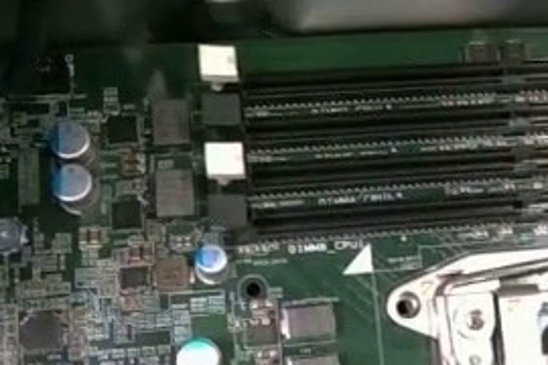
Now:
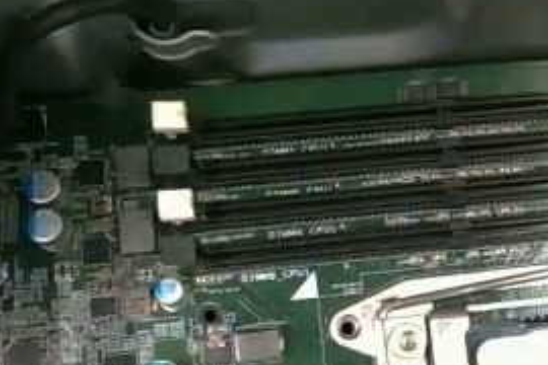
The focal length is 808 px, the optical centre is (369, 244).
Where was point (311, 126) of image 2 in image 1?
[367, 84]
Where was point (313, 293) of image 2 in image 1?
[368, 266]
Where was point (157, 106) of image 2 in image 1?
[205, 50]
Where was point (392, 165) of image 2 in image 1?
[454, 129]
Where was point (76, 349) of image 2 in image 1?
[102, 324]
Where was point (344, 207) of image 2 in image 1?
[402, 173]
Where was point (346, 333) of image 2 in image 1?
[403, 312]
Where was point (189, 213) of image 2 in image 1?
[239, 170]
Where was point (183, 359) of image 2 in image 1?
[223, 338]
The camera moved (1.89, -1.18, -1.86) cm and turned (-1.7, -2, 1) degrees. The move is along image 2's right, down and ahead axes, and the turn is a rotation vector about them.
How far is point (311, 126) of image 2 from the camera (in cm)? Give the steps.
Same point in image 1: (367, 84)
Lens distortion: small
Without the rotation = (367, 84) rotated by (1.7, 2, -1) degrees = (392, 59)
Shift in x = 392 - 311 = 81 px
Pixels from centre = 392 - 369 = 23 px
Depth = (focal length · move right - pixels from centre · move ahead) / shift = (808 · 1.89 - 23 · (-1.86)) / 81 = (1527.12 - (-42.78)) / 81 = 1569.9 / 81 = 19.4 cm
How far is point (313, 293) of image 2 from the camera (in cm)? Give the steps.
Same point in image 1: (368, 266)
Lens distortion: small
Without the rotation = (368, 266) rotated by (1.7, 2, -1) degrees = (396, 242)
Shift in x = 396 - 313 = 83 px
Pixels from centre = 396 - 369 = 27 px
Depth = (focal length · move right - pixels from centre · move ahead) / shift = (808 · 1.89 - 27 · (-1.86)) / 83 = (1527.12 - (-50.22)) / 83 = 1577.34 / 83 = 19.0 cm
